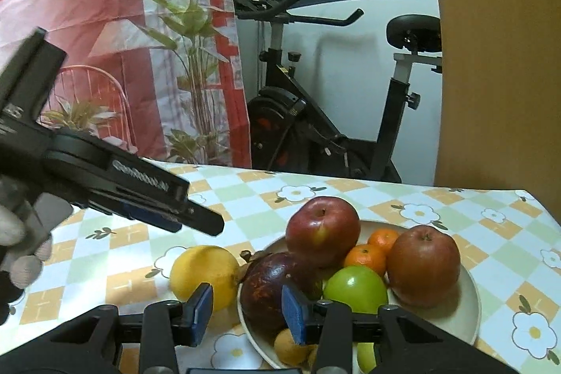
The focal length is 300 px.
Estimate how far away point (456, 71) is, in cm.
37.4
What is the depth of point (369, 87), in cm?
109.9
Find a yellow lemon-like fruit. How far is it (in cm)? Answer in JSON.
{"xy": [214, 265], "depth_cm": 21.7}
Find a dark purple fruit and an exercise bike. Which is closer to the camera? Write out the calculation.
Dark purple fruit: at (260, 295), depth ≈ 18.6 cm
Exercise bike: at (293, 137), depth ≈ 118.4 cm
Compare the depths: 18.6 < 118.4
Closer to the camera: dark purple fruit
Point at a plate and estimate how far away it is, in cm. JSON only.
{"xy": [458, 315], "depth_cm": 17.6}
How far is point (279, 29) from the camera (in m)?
1.031
